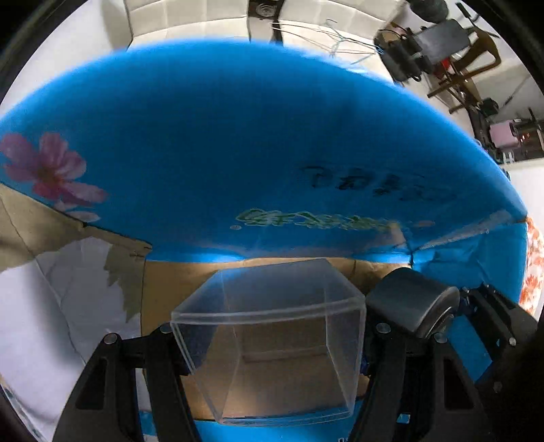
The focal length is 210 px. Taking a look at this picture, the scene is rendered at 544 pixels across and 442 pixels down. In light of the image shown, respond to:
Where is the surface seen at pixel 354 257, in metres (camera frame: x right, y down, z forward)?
(0.056, 0.019, 0.137)

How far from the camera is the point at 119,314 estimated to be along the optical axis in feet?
0.327

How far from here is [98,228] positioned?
0.243ft

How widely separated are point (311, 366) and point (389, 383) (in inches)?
4.39

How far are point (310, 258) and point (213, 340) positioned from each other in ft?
0.255

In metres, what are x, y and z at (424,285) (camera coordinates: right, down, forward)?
(0.089, 0.033, 0.098)

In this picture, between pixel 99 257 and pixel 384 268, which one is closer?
pixel 99 257

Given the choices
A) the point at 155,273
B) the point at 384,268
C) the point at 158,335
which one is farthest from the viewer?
the point at 384,268

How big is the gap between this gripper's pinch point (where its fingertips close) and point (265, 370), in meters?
0.074

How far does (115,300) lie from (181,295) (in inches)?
1.88

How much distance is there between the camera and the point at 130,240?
88 mm

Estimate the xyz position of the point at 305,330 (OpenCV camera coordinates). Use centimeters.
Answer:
(2.3, 7.3, 13.9)

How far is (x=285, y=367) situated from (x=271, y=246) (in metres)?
0.104

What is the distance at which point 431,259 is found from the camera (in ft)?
0.460

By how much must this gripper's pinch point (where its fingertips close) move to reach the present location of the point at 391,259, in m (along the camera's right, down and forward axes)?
(0.090, -0.013, 0.011)

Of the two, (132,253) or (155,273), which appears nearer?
(132,253)

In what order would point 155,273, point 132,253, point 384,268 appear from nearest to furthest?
1. point 132,253
2. point 155,273
3. point 384,268

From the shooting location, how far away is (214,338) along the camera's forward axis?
9.5 centimetres

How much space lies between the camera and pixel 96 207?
0.056 metres

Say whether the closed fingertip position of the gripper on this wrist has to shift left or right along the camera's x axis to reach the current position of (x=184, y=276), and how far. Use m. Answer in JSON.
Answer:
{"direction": "left", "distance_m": 0.060}

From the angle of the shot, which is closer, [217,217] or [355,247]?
[217,217]

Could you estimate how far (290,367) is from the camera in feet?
0.453

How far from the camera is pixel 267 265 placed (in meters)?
0.127

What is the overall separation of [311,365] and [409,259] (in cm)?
11.6

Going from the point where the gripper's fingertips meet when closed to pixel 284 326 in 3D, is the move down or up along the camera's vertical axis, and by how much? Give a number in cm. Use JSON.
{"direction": "down", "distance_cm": 3.3}

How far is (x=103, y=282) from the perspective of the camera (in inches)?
3.44

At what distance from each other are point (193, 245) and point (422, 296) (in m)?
0.129
